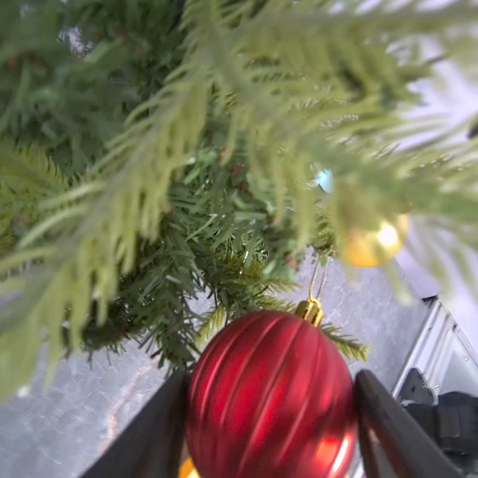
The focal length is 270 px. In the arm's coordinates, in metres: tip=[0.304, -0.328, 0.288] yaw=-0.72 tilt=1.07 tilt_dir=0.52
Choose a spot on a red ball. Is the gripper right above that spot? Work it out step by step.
Red ball: at (267, 392)
Spot straight below the gripper: (265, 387)
Offset right in the picture ~ -0.012 m
Offset up in the picture ~ -0.001 m
Picture right, in the arm's axes = (cos(yaw), sin(yaw)) = (cos(-0.72), sin(-0.72)) = (0.752, -0.659)
Picture up, in the arm's axes = (-sin(yaw), cos(yaw)) = (0.659, 0.752)
Move = offset right * picture right + offset up * picture up = -0.012 * (0.752, -0.659) + (-0.001) * (0.659, 0.752) = (-0.010, 0.007) m
Target = tip + move = (0.304, -0.328) + (-0.010, 0.007) = (0.294, -0.321) m
Length of the move = sqrt((-0.010)**2 + 0.007**2) = 0.012 m
Lined up (within 0.02 m)? 0.012 < 0.02, so yes
